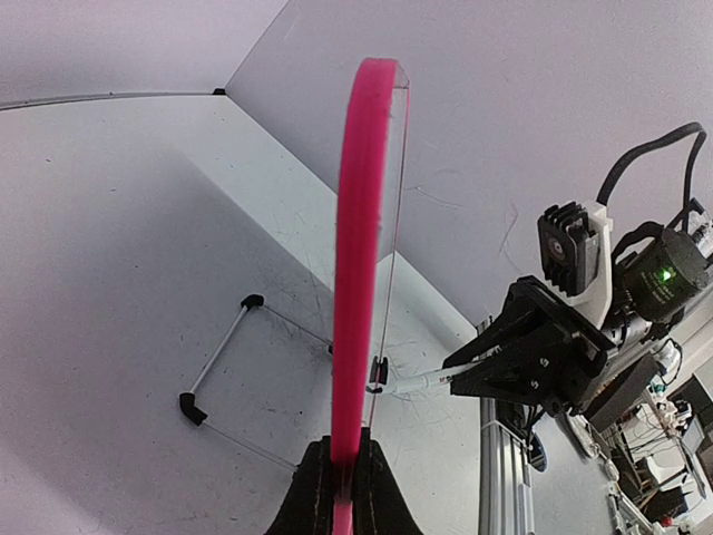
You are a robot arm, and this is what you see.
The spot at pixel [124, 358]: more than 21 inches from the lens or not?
no
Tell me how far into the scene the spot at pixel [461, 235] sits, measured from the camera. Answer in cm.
70.0 centimeters
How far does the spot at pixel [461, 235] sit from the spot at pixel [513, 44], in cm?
37.6 centimeters
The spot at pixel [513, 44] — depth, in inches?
21.9 inches
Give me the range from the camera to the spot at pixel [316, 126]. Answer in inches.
28.0 inches
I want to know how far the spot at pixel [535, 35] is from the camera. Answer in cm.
53.7 centimeters
